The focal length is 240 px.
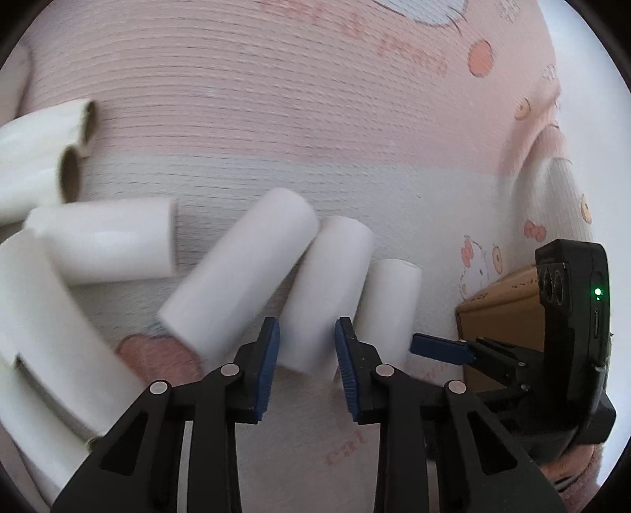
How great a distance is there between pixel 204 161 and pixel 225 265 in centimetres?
8.8

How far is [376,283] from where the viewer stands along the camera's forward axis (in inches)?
6.35

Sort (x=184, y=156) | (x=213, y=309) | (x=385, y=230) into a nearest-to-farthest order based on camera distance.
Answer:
(x=213, y=309) < (x=184, y=156) < (x=385, y=230)

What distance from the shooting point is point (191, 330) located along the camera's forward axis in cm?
9.6

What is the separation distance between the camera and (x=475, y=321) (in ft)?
0.774

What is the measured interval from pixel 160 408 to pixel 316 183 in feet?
0.589

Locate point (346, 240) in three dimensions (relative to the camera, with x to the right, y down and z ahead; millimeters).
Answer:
(19, -14, 140)

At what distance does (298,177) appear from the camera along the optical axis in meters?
0.180

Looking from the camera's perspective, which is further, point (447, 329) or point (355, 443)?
point (447, 329)

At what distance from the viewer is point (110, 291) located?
0.104 meters

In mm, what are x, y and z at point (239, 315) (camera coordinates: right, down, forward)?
(-35, 24, 109)

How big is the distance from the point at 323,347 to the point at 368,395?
0.052 metres

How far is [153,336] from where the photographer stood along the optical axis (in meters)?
0.113

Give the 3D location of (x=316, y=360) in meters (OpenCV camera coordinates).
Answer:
(0.002, 0.048, 0.116)

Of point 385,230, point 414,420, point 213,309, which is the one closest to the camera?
point 414,420

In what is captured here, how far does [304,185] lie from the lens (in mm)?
182

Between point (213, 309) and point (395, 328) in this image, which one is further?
point (395, 328)

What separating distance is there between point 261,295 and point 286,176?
10.1 centimetres

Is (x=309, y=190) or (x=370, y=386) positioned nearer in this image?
(x=370, y=386)

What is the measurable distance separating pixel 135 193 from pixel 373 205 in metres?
0.193

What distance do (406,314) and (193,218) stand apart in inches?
6.06

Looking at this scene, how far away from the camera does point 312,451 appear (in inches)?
5.61

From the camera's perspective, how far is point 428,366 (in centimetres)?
21.8
